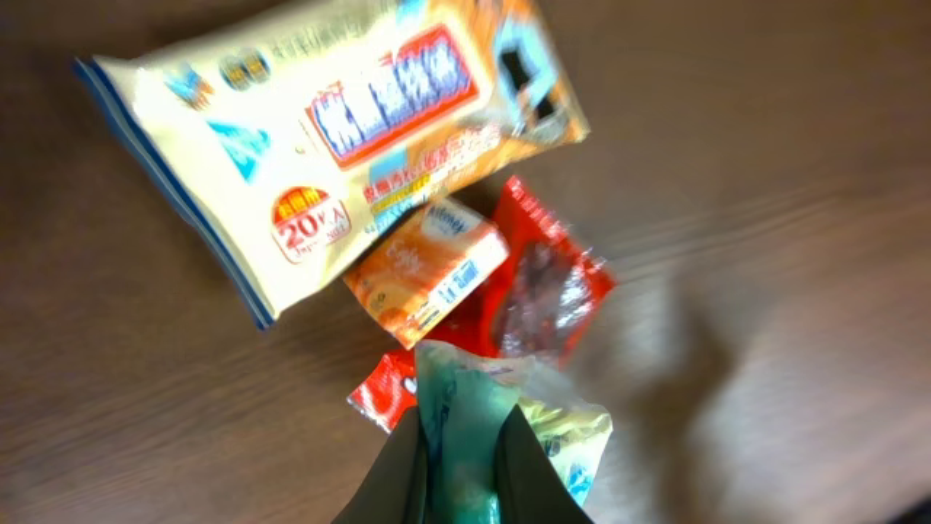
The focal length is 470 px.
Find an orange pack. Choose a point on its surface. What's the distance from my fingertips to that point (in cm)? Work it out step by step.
Where the fingertips would meet: at (461, 430), depth ≈ 9.5 cm
Orange pack: at (444, 252), depth ≈ 24.4 cm
Ahead = object depth - fingertip depth = 24.4 - 9.5 = 14.9 cm
Right of the fingertips ≈ -1.0 cm
Down from the fingertips ≈ -3.9 cm
Distance = √(ahead² + right² + down²) = √(14.9² + (-1.0)² + (-3.9)²) = 15.4 cm
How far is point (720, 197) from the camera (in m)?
0.353
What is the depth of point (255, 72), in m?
0.215
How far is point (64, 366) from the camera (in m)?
0.235
